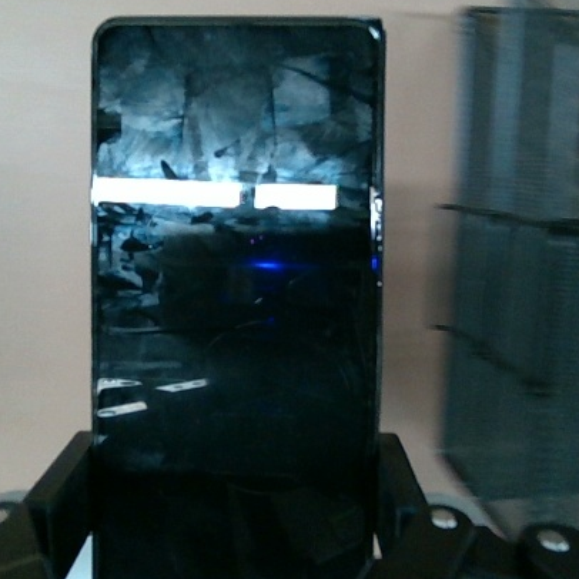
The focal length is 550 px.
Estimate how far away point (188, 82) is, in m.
0.125
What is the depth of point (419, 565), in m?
0.094
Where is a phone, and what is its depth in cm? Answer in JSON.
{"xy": [237, 181], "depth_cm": 12.7}
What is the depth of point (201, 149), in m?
0.127
